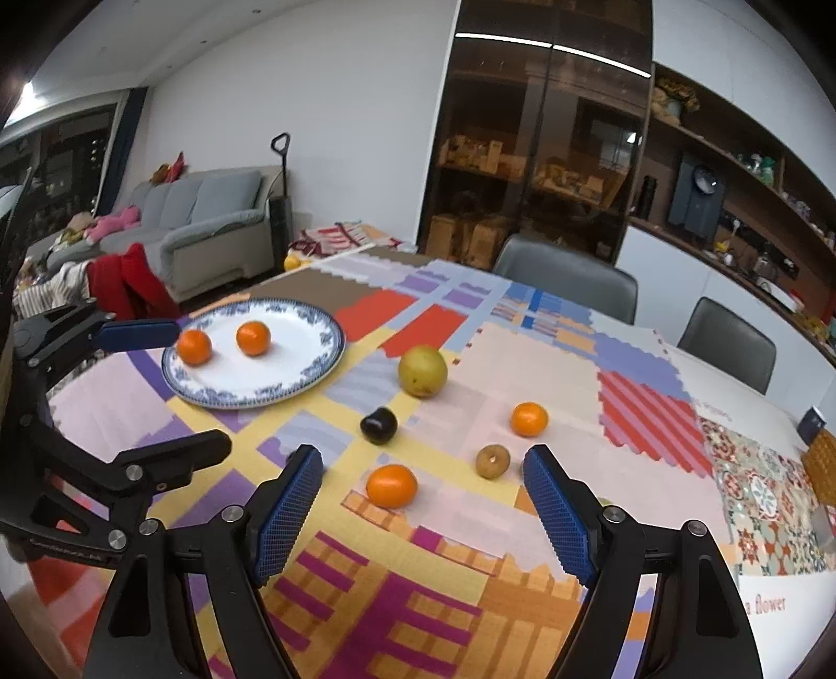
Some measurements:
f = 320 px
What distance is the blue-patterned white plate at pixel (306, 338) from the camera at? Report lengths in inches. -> 14.2 in
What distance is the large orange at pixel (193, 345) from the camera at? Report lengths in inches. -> 10.6 in
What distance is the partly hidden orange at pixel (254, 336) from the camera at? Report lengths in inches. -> 11.9 in
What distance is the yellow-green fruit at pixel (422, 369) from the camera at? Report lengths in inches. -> 11.5 in
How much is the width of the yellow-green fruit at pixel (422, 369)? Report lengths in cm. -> 4.6 cm
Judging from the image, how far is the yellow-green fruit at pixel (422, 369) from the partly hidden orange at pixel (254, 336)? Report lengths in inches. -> 7.0 in
